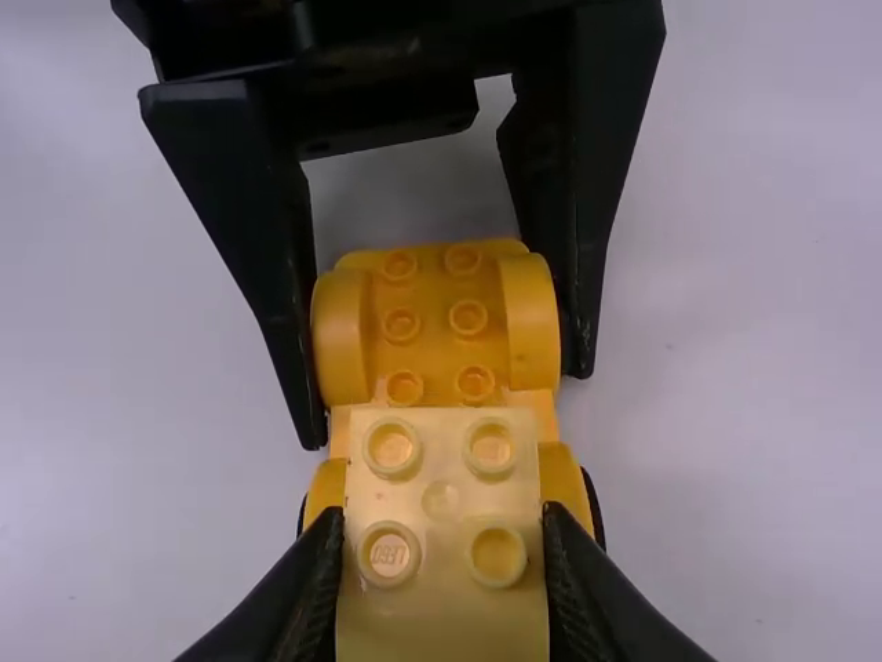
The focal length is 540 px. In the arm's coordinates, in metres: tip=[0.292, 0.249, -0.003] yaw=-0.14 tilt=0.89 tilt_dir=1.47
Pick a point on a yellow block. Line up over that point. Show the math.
Yellow block: at (441, 517)
Spot straight below the gripper: (446, 535)
Error right in the picture ~ 0.000 m
Error up in the picture ~ 0.002 m
Picture right, in the arm's axes = (cos(yaw), sin(yaw)) = (cos(-0.14), sin(-0.14)) = (0.990, -0.140)
Picture up, in the arm's axes = (-sin(yaw), cos(yaw)) = (0.140, 0.990)
Move = error right * picture right + error up * picture up = 0.000 * (0.990, -0.140) + 0.002 * (0.140, 0.990) = (0.000, 0.002) m
New position = tip + move = (0.292, 0.249) + (0.000, 0.002) = (0.292, 0.251) m
Distance to move = sqrt(0.000**2 + 0.002**2) = 0.002 m
Lined up to begin with (within 0.02 m)? 0.002 < 0.02, so yes
